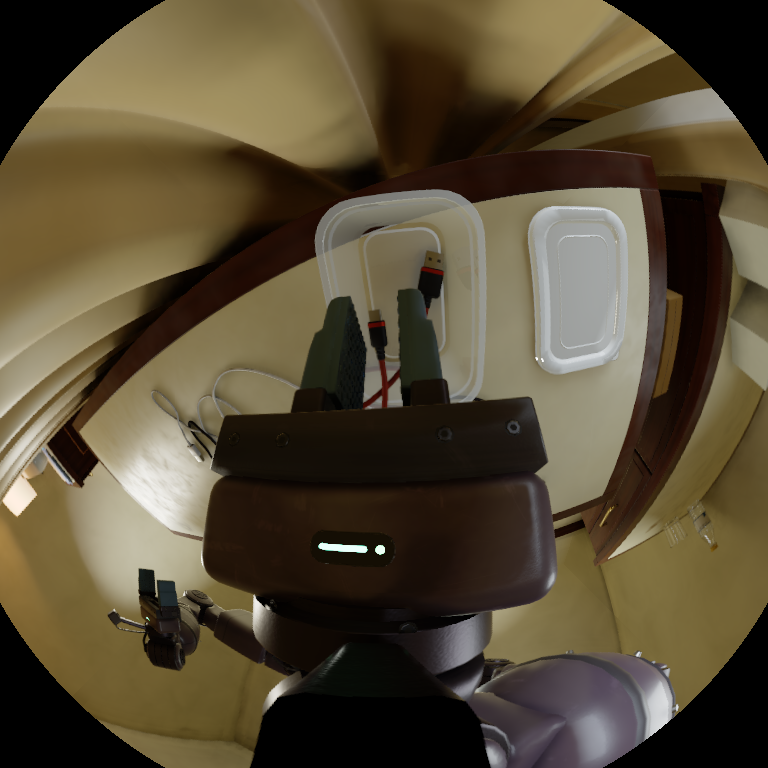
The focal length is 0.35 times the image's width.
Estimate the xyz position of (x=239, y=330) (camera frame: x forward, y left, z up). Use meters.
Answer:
(0.206, 0.126, 0.047)

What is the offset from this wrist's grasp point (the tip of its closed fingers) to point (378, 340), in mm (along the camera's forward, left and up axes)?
(29, 2, -4)

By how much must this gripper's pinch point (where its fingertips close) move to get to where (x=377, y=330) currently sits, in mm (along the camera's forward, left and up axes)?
(27, 2, 2)

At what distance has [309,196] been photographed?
338 millimetres

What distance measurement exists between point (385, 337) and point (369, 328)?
11 mm

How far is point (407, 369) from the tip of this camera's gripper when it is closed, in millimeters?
51

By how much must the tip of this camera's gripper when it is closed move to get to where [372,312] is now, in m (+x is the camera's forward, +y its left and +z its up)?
(0.027, 0.005, 0.013)

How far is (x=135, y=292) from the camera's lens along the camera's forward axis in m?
0.173

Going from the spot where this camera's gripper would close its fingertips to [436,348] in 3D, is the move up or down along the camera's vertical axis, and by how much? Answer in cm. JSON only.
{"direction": "down", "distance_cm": 1.8}

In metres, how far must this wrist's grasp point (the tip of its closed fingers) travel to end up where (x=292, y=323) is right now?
0.104

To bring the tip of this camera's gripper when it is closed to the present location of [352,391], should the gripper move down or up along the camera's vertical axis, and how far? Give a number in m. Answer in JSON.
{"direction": "down", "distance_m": 0.033}

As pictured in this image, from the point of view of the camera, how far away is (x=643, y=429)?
37.0 centimetres

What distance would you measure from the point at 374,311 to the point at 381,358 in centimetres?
2.9

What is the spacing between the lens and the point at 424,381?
0.079m

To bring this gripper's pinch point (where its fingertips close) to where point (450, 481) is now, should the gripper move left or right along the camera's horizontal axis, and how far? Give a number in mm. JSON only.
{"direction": "right", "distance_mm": 17}

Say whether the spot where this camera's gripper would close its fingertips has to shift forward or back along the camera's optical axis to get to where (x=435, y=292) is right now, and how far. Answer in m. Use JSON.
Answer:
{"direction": "forward", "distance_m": 0.034}

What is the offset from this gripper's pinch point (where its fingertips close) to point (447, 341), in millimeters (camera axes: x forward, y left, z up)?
(72, -51, 3)

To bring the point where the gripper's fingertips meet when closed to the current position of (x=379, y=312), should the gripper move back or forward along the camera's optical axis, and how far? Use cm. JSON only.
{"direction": "forward", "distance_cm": 2.6}

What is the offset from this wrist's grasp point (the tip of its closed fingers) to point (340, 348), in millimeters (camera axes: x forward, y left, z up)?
(-33, 14, -17)
